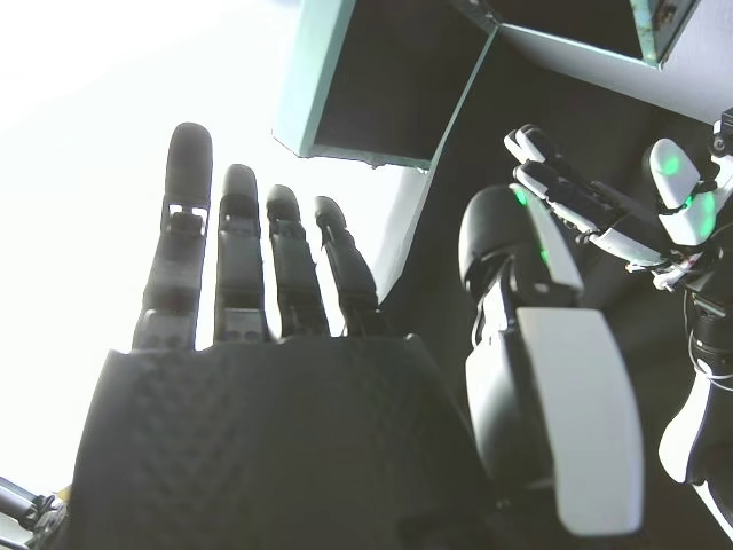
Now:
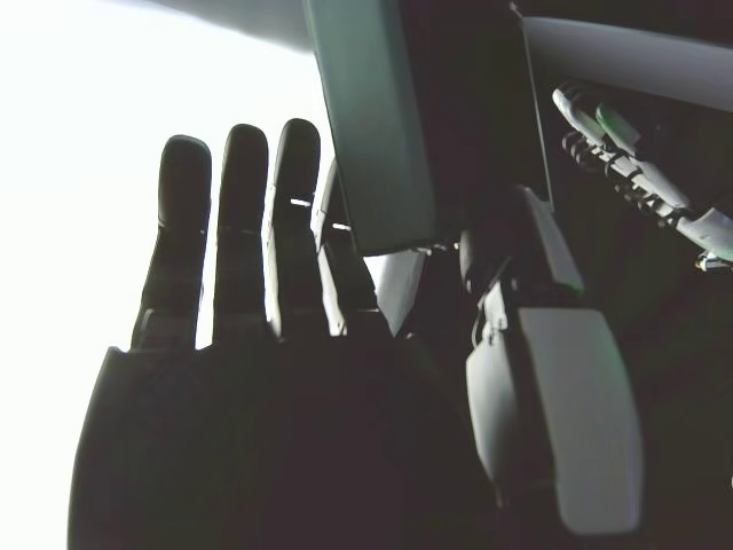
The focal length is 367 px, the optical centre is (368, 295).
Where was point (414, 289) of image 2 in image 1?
[402, 258]
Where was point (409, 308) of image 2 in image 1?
[398, 276]
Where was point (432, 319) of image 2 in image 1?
[416, 288]
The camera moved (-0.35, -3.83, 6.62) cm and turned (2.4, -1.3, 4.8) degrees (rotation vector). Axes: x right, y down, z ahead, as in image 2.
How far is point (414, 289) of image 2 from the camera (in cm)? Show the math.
Same point in image 1: (402, 258)
Lens distortion: small
Corrected for the turn = (402, 258) rotated by (-2.4, 1.3, -4.8) degrees = (408, 270)
Disparity in y = 270 - 289 = -19 px
Pixels from centre = 270 - 295 = -25 px
Depth = (focal length · move down - pixels from centre · move ahead) / disparity = (367 · (-3.83) - (-25) · 6.62) / (-19) = (-1405.61 - (-165.5)) / (-19) = -1240.11 / (-19) = 65.3 cm
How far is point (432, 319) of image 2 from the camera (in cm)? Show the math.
Same point in image 1: (416, 288)
Lens distortion: small
Corrected for the turn = (416, 288) rotated by (-2.4, 1.3, -4.8) degrees = (424, 299)
Disparity in y = 299 - 319 = -20 px
Pixels from centre = 299 - 295 = 4 px
Depth = (focal length · move down - pixels from centre · move ahead) / disparity = (367 · (-3.83) - 4 · 6.62) / (-20) = (-1405.61 - 26.48) / (-20) = -1432.09 / (-20) = 71.6 cm
